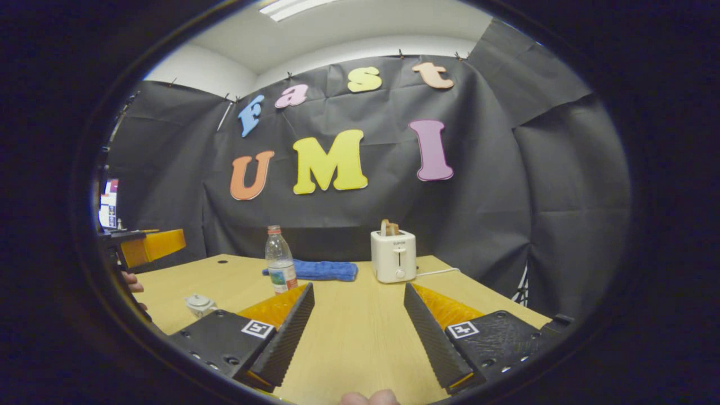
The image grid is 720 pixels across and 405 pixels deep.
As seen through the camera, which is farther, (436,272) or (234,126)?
(234,126)

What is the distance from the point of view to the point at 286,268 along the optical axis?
1.201 ft

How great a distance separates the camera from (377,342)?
0.795 ft

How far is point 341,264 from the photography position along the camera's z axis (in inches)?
28.11

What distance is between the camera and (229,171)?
0.976m

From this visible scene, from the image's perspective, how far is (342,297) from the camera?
455mm

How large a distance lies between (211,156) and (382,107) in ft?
4.518

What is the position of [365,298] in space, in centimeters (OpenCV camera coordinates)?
(1.1, 29.0, 44.5)

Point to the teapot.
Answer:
[200, 305]

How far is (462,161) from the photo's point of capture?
671mm

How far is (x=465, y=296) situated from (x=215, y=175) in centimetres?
161.1

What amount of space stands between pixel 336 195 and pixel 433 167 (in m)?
0.449

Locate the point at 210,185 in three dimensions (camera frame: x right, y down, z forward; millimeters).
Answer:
(-1149, -187, 1006)

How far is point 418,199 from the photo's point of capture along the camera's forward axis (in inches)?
28.60

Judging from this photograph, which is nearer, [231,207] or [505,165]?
[505,165]

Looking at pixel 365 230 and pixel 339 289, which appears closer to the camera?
pixel 339 289

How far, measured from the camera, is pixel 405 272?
514 millimetres

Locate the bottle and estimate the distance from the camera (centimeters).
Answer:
(279, 269), 35.6 centimeters

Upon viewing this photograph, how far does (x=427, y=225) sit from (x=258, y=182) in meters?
0.917
